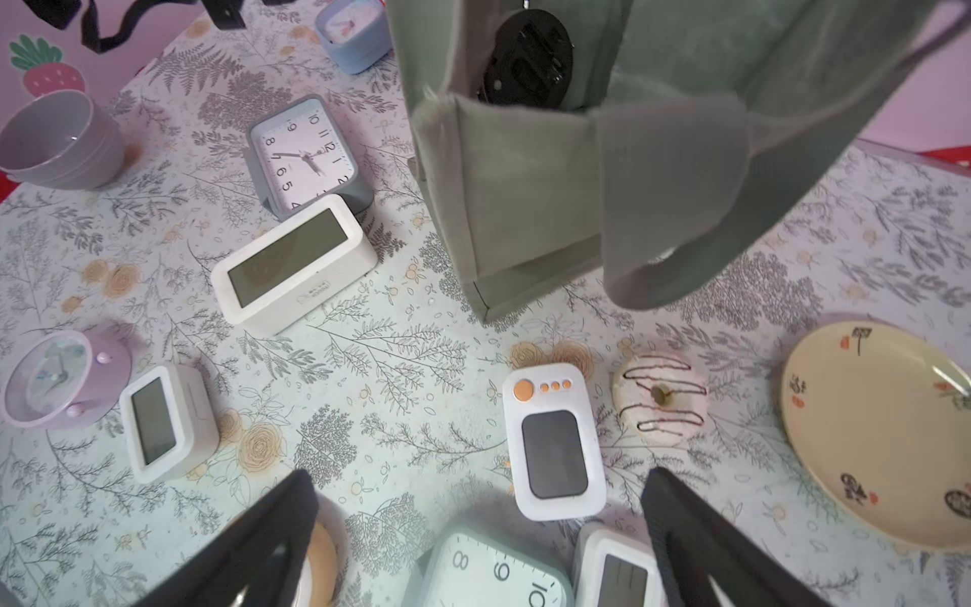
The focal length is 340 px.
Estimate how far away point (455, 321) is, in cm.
33.3
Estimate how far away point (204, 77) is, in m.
0.497
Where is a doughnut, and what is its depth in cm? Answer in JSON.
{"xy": [660, 399], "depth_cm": 27.0}
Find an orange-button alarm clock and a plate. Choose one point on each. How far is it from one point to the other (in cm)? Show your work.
Orange-button alarm clock: pixel (554, 441), depth ~ 25.5 cm
Plate: pixel (882, 430), depth ~ 26.9 cm
Difference in the image plane ~ 26.3 cm
Depth difference = 26.9 - 25.5 = 1.4 cm
Total distance = sqrt(difference in the image plane**2 + depth difference**2) = sqrt(26.3**2 + 1.4**2) = 26.3 cm
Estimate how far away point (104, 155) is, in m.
0.404
